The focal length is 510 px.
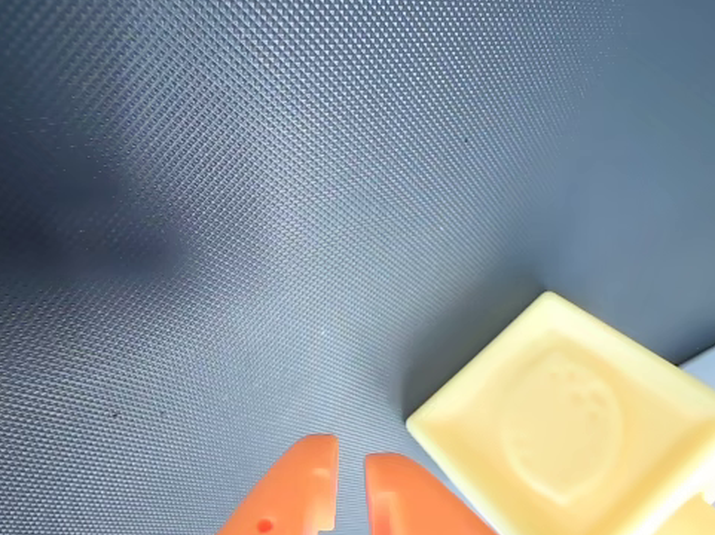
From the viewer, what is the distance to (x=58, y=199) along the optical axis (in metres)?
0.13

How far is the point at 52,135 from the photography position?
12.0 centimetres

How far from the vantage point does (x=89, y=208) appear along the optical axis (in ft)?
0.43

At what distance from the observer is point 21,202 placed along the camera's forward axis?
123 millimetres

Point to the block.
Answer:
[573, 445]
